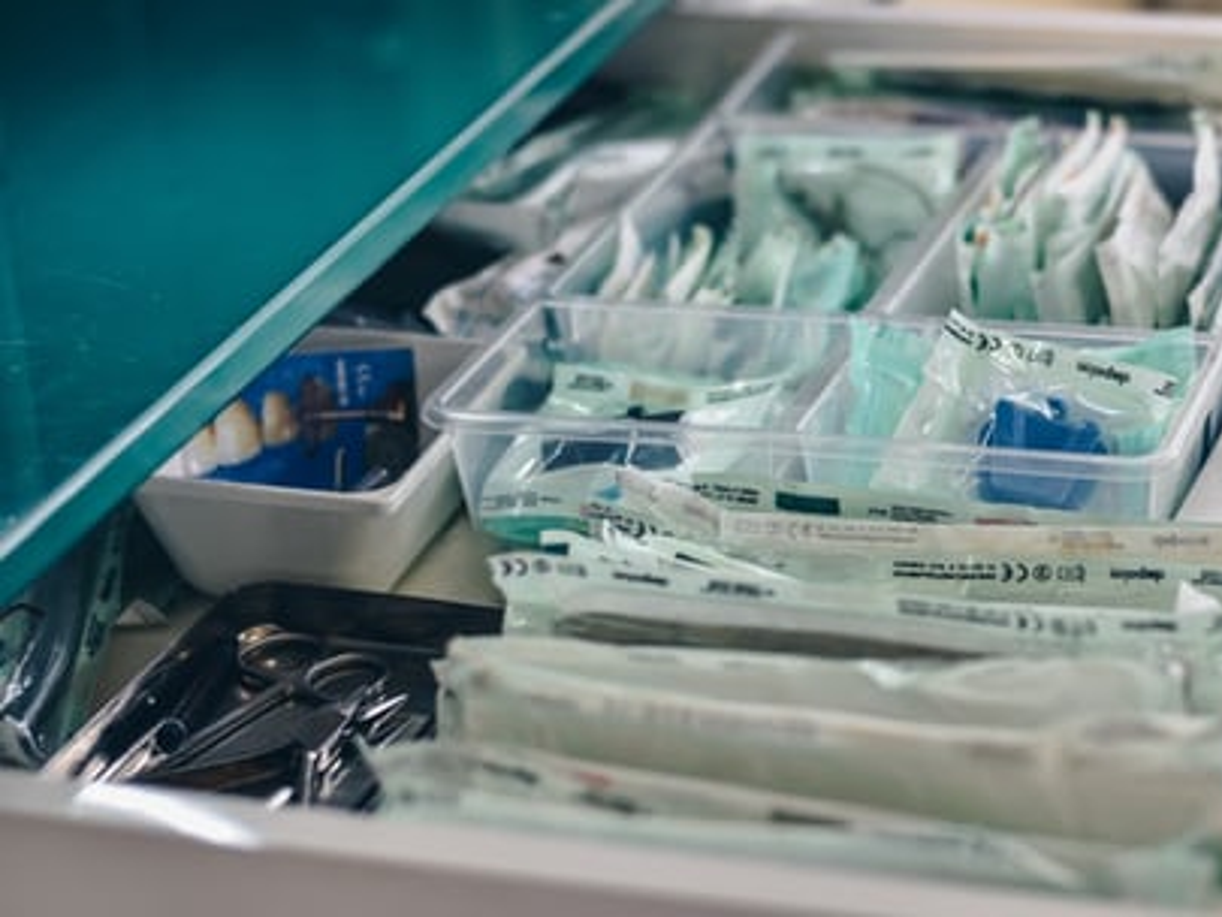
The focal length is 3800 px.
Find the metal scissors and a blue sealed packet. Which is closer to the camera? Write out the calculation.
Metal scissors: at (273, 719), depth: about 102.2 cm
Blue sealed packet: at (318, 423), depth: about 115.2 cm
Comparison: 102.2 < 115.2
Closer: metal scissors
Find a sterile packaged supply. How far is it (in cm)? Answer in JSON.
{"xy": [779, 824], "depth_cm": 88.3}
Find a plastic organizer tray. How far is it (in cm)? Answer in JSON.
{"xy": [982, 125], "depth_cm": 136.0}
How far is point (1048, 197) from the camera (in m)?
1.241
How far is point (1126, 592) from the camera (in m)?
1.000
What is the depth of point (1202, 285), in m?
1.189
